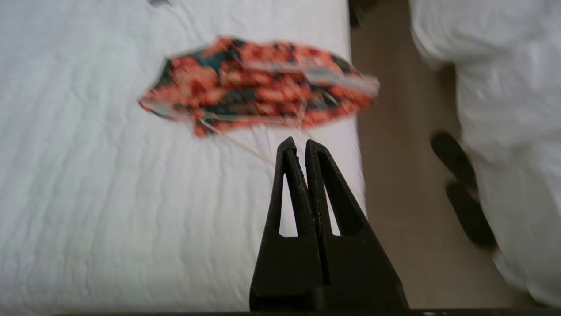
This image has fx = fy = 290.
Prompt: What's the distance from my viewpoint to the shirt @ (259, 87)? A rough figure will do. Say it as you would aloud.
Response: Sixty-six centimetres.

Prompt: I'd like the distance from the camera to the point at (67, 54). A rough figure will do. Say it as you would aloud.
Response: Eighty-one centimetres.

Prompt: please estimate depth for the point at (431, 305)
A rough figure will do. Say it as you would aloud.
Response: One hundred four centimetres.

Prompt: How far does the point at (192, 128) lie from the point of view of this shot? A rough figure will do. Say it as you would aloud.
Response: Sixty-nine centimetres.

